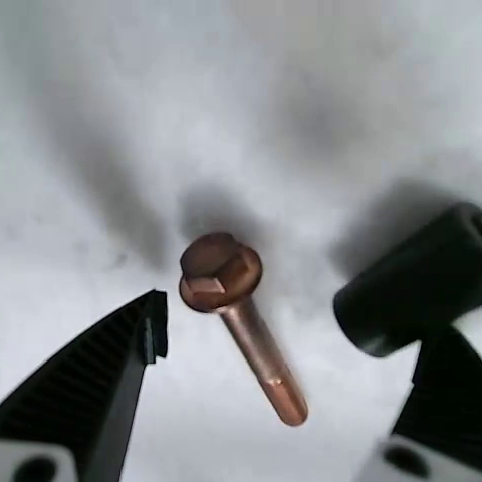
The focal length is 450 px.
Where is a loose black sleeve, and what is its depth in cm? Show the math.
Location: (424, 280)
Edges: (397, 244), (453, 320)
Size in pixels = sqrt((453 - 397)^2 + (320 - 244)^2) = 94 px
Real size ≈ 1.8 cm
Distance = focal length * real size / size in pixels = 450 * 1.8 / 94 = 8.6 cm
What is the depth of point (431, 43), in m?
0.07
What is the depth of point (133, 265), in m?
0.13
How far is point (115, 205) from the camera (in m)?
0.11
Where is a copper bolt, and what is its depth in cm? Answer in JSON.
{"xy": [220, 276], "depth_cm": 10.4}
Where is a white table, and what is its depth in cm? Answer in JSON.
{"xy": [18, 150], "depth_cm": 11.2}
